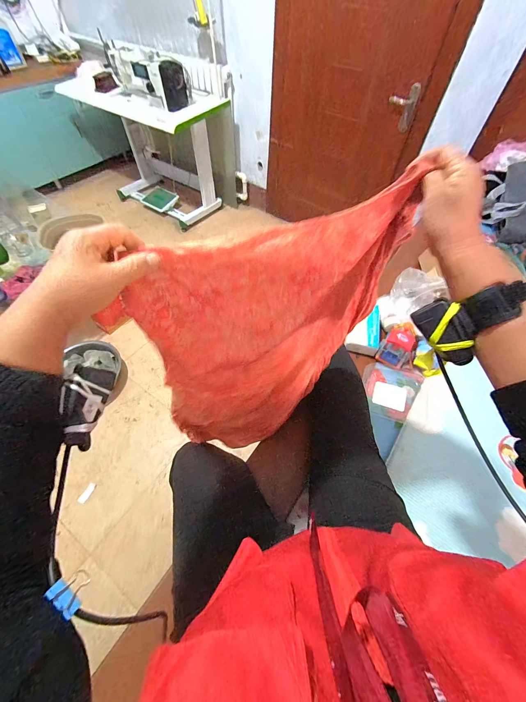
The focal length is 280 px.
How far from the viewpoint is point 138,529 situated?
42.44 inches

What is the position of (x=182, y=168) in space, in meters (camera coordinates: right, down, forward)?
(-0.582, -1.320, 2.053)

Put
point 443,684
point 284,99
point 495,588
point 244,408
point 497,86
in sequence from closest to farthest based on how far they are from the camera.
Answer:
point 443,684
point 495,588
point 244,408
point 497,86
point 284,99

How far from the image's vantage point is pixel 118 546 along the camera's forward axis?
104.2cm

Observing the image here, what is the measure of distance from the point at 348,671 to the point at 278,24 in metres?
2.417

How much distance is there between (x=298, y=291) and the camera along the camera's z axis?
36.5 cm

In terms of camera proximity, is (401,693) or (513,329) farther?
(513,329)

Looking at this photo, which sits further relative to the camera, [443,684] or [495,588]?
[495,588]

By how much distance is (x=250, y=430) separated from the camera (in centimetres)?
61.8

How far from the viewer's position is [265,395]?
49.6cm

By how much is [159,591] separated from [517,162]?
2071mm

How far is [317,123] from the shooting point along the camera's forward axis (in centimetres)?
178.9

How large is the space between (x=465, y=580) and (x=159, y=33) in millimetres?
2928

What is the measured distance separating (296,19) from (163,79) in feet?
2.542

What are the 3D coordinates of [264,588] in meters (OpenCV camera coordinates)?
(0.001, 0.219, 0.261)

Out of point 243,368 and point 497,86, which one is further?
point 497,86

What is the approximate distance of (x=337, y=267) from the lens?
357 mm

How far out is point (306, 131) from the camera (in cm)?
184.8

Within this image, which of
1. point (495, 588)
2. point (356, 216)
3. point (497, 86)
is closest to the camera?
point (495, 588)

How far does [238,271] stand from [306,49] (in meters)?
2.025

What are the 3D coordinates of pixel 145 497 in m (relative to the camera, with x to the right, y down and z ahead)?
(-0.470, 0.587, 1.135)

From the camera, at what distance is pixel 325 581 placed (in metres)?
0.258

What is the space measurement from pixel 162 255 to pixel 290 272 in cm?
15.1
